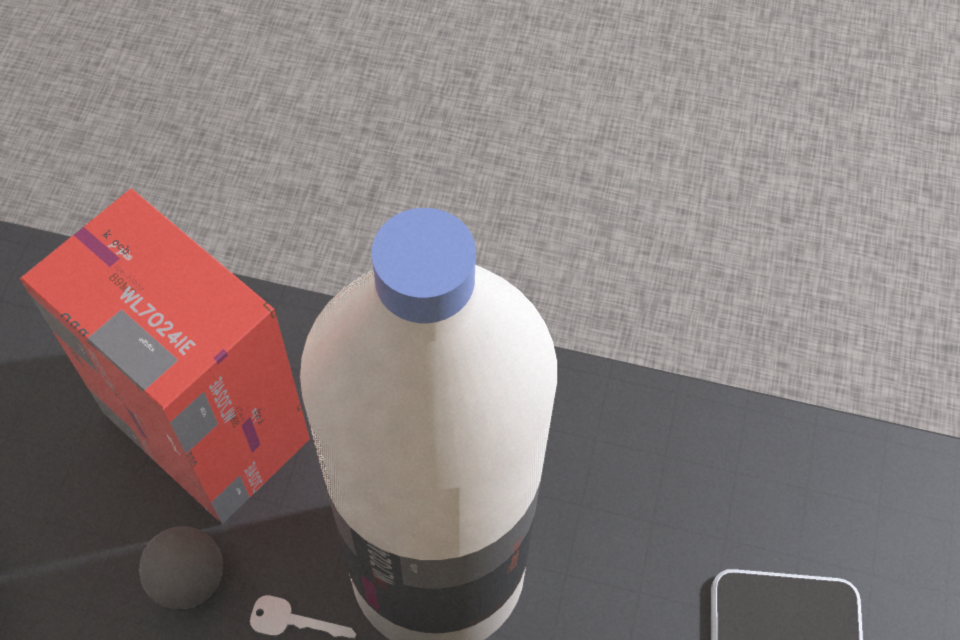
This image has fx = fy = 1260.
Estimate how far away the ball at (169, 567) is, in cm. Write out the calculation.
Actual size ≈ 3.9 cm
Edge pixels: (139, 567), (222, 567)
Size in pixels = 222 − 139 = 83 px
Depth = focal length × actual size ÷ size in pixels = 1260 × 3.9 ÷ 83 = 59.2 cm
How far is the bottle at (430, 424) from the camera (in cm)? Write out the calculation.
Actual size ≈ 8.0 cm
Edge pixels: (310, 424), (549, 424)
Size in pixels = 549 − 310 = 239 px
Depth = focal length × actual size ÷ size in pixels = 1260 × 8.0 ÷ 239 = 42.2 cm
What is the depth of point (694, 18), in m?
2.02
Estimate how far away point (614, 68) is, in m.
1.97
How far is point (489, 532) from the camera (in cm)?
47.0
